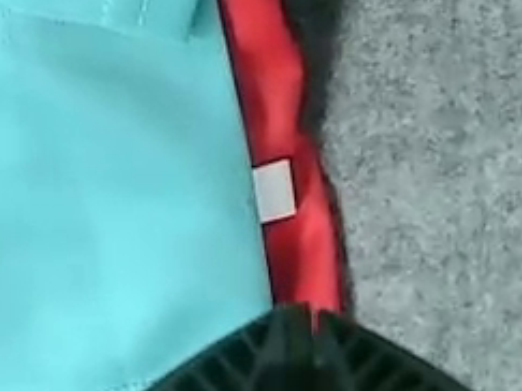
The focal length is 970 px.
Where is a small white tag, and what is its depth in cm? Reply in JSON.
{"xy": [273, 179], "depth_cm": 22.4}
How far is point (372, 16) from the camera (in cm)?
23.5
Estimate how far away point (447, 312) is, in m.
0.23
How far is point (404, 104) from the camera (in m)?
0.23
